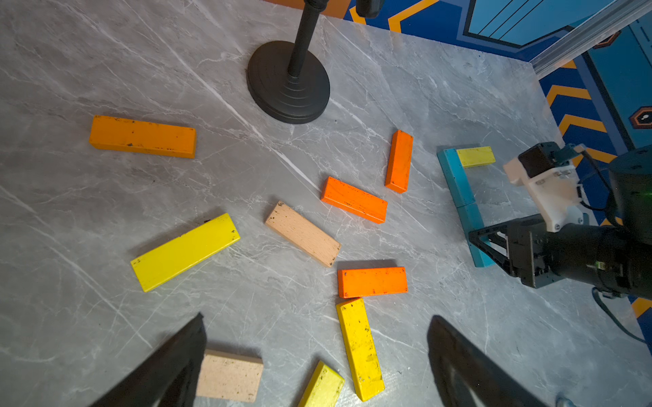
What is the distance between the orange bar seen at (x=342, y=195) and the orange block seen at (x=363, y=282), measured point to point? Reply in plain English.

It's about 100 mm.

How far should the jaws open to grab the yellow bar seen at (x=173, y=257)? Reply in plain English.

It measures about 29 mm.

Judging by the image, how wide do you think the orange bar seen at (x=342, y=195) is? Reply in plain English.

Approximately 32 mm.

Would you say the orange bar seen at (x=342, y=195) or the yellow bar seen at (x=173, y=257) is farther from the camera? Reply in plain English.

It's the orange bar.

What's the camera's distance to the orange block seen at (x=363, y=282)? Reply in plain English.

Approximately 270 mm.

